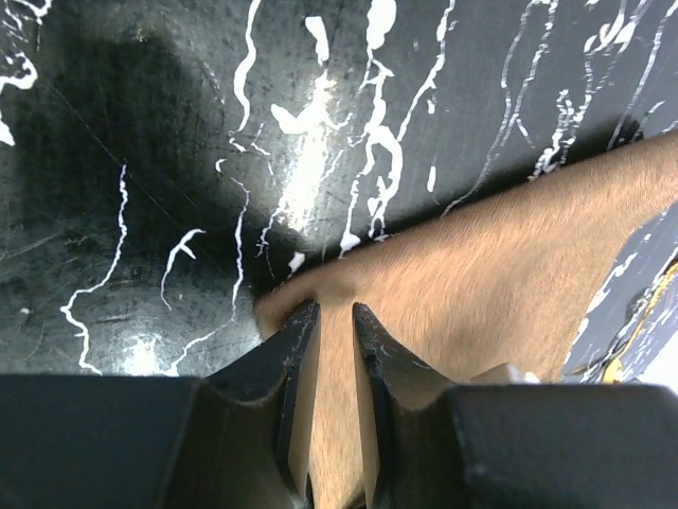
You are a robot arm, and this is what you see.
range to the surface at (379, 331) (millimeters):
111
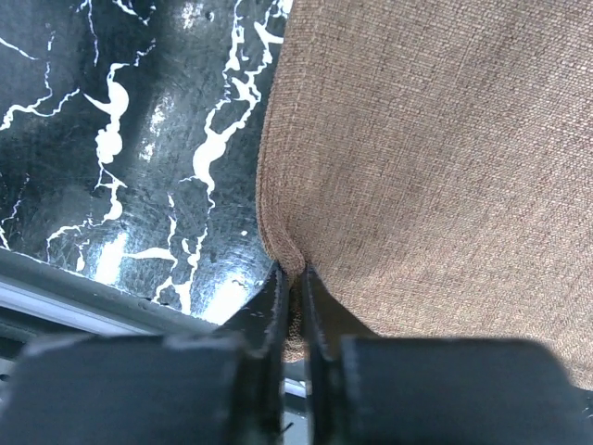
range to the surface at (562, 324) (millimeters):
155
